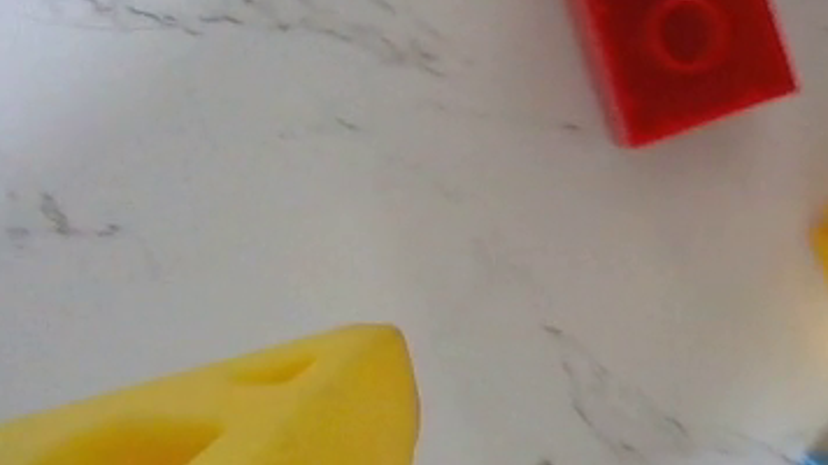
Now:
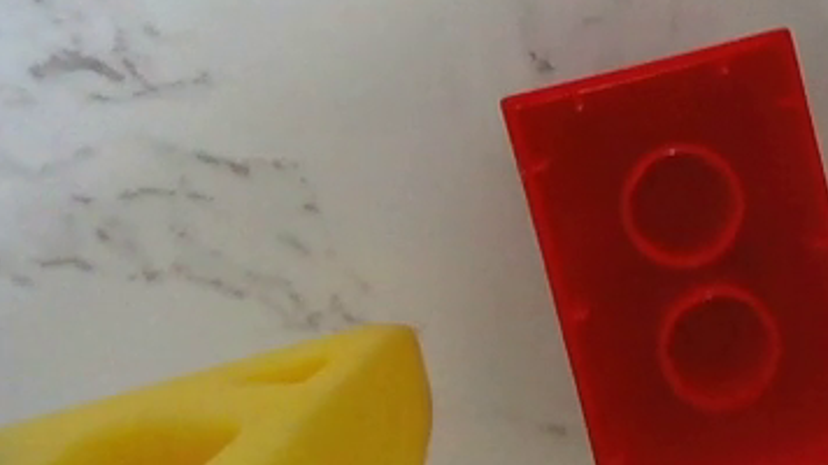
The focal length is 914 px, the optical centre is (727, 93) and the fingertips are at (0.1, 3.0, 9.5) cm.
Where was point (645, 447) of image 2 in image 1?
[645, 92]
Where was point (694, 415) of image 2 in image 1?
[674, 74]
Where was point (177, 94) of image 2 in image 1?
out of view
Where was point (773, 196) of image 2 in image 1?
out of view
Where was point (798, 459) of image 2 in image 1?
[741, 100]
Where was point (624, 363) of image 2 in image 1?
[630, 41]
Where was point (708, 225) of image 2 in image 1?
out of view
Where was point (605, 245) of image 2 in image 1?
out of view
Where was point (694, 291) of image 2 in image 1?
out of view
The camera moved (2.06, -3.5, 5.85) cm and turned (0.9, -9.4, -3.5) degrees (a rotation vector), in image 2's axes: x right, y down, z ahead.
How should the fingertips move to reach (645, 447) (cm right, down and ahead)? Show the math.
Match in image 1: (645, 92)
Lens distortion: small
Corrected for the turn = (645, 92) rotated by (-0.9, 9.4, 3.5) degrees = (795, 106)
Shift in y = 106 - 447 = -341 px
Pixels from centre = 106 - 93 = 13 px
Depth = (focal length * move down - pixels from centre * move ahead) / shift = (914 * (-3.5) - 13 * 5.85) / (-341) = (-3199 - 76.05) / (-341) = -3275.05 / (-341) = 9.6 cm
Right of the camera = (x - centre x) * depth / focal length = (645 - 727) * 9.6 / 914 = -0.9 cm
Down from the camera = (y - centre y) * depth / focal length = (447 - 93) * 9.6 / 914 = 3.7 cm
From the fingertips = (right, down, depth) - fingertips = (-0.9, 3.7, 9.6) - (0.1, 3.0, 9.5) = (-1.0, 0.7, 0.1) cm
Between the fingers? yes
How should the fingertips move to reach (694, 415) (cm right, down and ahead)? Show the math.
Match in image 1: (674, 74)
Lens distortion: small
Corrected for the turn = (674, 74) rotated by (-0.9, 9.4, 3.5) degrees = (825, 90)
Shift in y = 90 - 415 = -325 px
Pixels from centre = 90 - 93 = -3 px
Depth = (focal length * move down - pixels from centre * move ahead) / shift = (914 * (-3.5) - (-3) * 5.85) / (-325) = (-3199 - (-17.55)) / (-325) = -3181.45 / (-325) = 9.8 cm
Right of the camera = (x - centre x) * depth / focal length = (694 - 727) * 9.8 / 914 = -0.4 cm
Down from the camera = (y - centre y) * depth / focal length = (415 - 93) * 9.8 / 914 = 3.5 cm
From the fingertips = (right, down, depth) - fingertips = (-0.4, 3.5, 9.8) - (0.1, 3.0, 9.5) = (-0.5, 0.5, 0.3) cm
Between the fingers? yes
